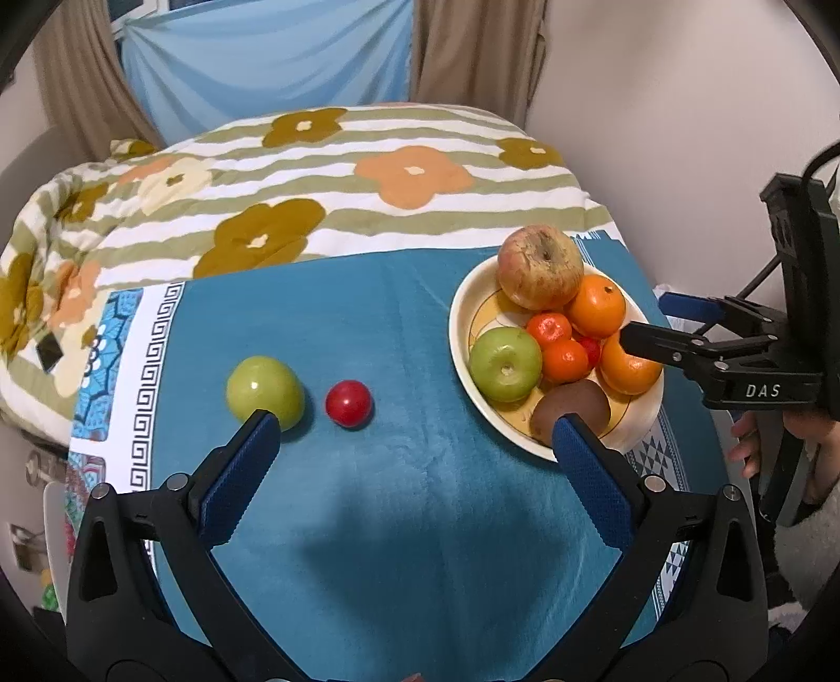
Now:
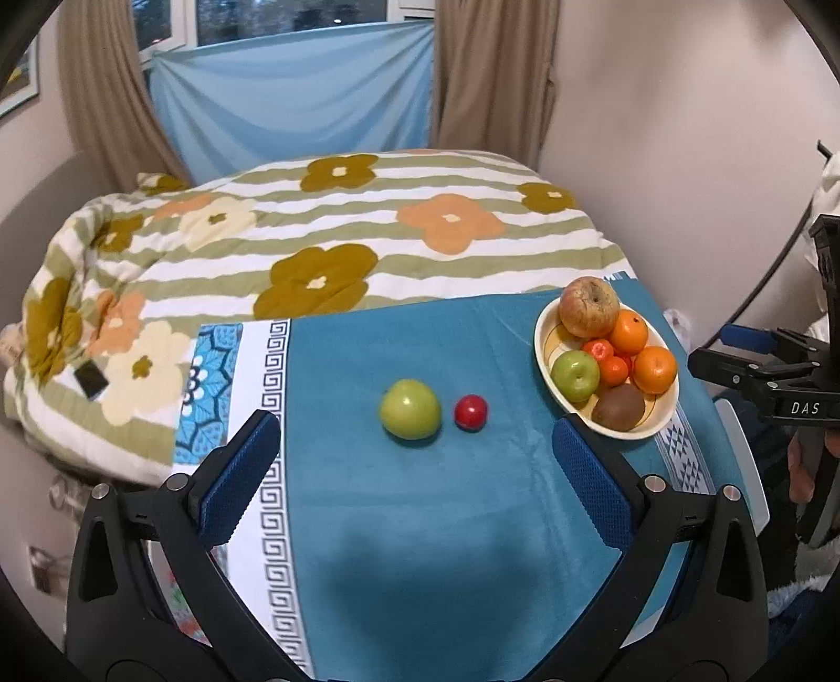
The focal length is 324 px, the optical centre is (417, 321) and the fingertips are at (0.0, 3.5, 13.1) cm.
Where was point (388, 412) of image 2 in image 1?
[232, 396]
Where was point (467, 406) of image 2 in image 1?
[342, 396]
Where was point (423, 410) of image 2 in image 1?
[272, 397]
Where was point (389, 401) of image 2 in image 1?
[234, 383]
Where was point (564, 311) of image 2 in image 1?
[500, 271]
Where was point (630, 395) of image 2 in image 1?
[589, 397]
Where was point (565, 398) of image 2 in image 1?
[481, 396]
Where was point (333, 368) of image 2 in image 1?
[210, 337]
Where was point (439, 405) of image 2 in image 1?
[304, 391]
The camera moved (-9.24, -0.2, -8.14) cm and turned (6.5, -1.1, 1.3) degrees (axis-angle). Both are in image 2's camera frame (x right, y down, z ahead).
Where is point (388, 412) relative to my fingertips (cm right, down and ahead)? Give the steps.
In image 1: (232, 396)
Lens distortion: too large to triangulate
Estimated depth ≈ 25.6 cm
Right of the camera ≈ -2.4 cm
Down from the camera ≈ 7.4 cm
Offset = (right, down, depth) - fingertips = (-2.4, 7.4, 25.6) - (0.0, 3.5, 13.1) = (-2.4, 3.9, 12.5) cm
Would closing now pinch that exact spot? no
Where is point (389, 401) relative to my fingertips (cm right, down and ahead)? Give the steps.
In image 1: (234, 383)
Lens distortion: too large to triangulate
Estimated depth ≈ 25.9 cm
Right of the camera = (x - centre x) × depth / focal length = (389 - 417) × 25.9 / 324 = -2.2 cm
Down from the camera = (y - centre y) × depth / focal length = (401 - 321) × 25.9 / 324 = 6.4 cm
Offset = (right, down, depth) - fingertips = (-2.2, 6.4, 25.9) - (0.0, 3.5, 13.1) = (-2.2, 2.9, 12.8) cm
Would closing now pinch that exact spot? no
